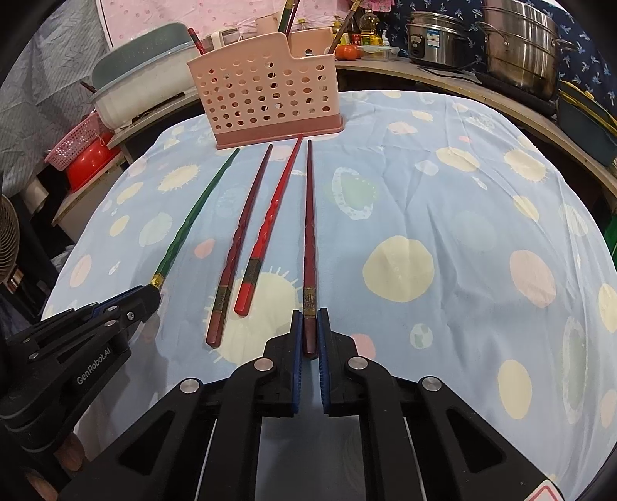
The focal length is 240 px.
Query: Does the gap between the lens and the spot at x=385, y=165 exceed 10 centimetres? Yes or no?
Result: Yes
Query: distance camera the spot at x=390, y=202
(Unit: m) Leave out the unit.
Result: 0.180
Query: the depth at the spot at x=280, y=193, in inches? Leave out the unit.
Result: 8.0
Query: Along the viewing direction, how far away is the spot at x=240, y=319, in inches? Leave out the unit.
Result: 5.4
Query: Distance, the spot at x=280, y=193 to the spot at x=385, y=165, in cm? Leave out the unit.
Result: 10.4
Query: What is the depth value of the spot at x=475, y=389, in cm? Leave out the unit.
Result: 8.7
